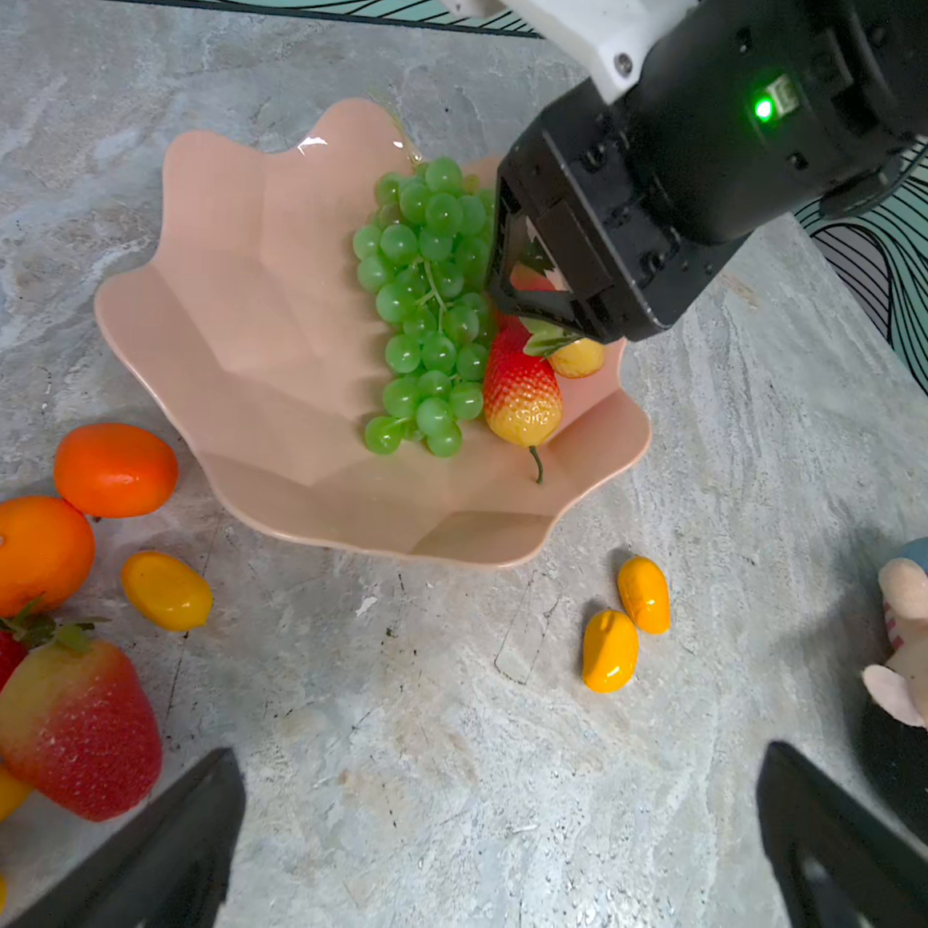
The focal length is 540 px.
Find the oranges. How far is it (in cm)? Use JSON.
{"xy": [20, 554], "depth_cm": 19.4}
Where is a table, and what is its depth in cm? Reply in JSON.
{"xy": [411, 698], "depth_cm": 24.5}
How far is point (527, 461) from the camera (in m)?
0.283
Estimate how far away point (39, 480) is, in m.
0.232
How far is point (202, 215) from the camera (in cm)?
25.5
